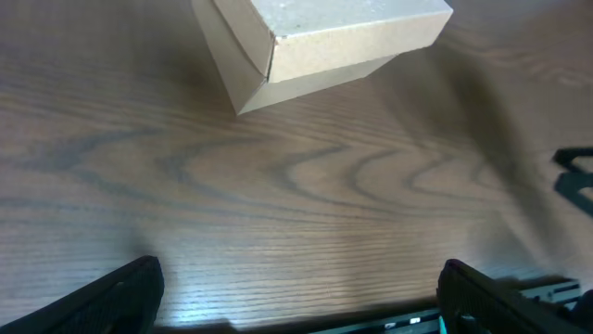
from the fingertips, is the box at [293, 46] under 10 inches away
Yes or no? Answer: yes
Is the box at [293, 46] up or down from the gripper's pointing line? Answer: up
